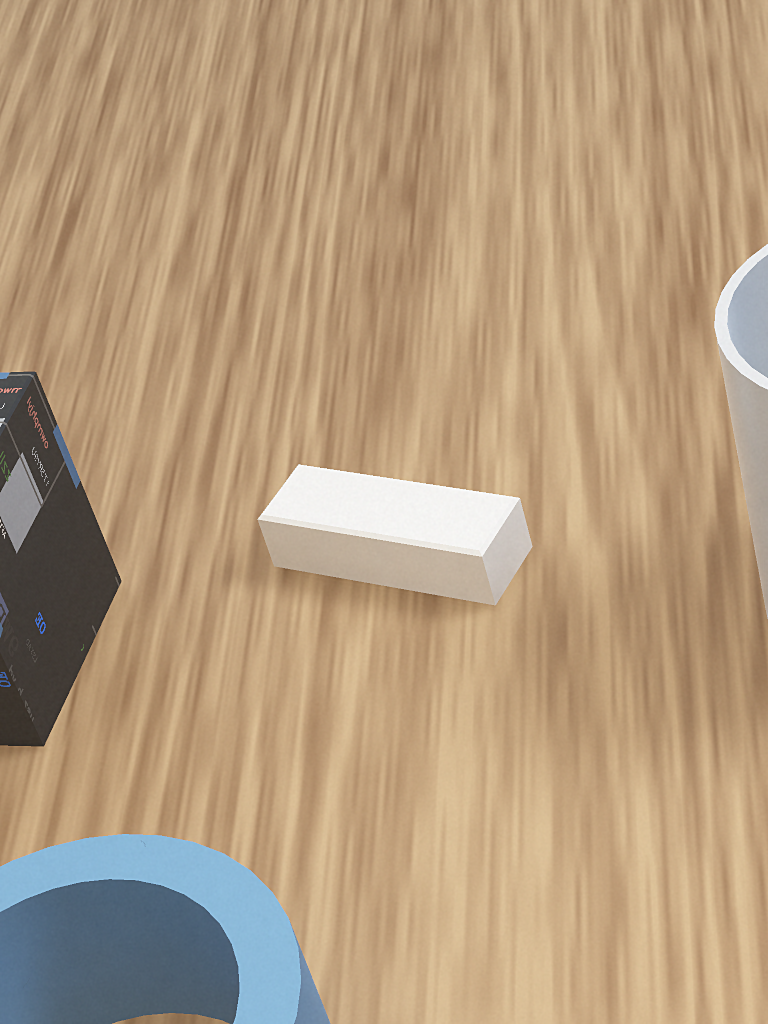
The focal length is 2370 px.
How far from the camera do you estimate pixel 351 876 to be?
22.62 inches

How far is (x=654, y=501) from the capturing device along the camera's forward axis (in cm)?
65.4

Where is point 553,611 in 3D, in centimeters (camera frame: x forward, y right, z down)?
(63.0, 4.5, 2.6)

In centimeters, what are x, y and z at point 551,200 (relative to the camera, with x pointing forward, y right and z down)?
(78.3, 5.5, -10.3)

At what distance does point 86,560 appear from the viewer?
2.166ft

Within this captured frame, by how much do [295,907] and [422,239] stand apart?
0.284 meters

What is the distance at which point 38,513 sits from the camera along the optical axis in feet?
2.080

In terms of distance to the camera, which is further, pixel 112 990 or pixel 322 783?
pixel 322 783

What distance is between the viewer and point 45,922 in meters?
0.532

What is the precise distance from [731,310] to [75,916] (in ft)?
0.683

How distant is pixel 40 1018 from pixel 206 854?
62 millimetres

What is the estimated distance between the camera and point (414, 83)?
864 mm

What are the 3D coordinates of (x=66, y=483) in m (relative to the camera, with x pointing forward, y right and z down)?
(0.649, -0.087, -0.008)

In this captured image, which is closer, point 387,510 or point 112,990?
point 112,990

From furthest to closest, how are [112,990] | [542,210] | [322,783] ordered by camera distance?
1. [542,210]
2. [322,783]
3. [112,990]

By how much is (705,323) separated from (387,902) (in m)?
0.230

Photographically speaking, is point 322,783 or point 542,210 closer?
point 322,783

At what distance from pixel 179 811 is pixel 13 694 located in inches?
2.22

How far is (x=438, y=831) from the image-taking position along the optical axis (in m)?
0.579

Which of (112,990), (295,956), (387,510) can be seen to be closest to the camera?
(295,956)

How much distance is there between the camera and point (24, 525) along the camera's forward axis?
0.626m

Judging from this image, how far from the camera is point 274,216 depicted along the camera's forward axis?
81.6 cm

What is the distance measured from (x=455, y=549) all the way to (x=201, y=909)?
149 mm
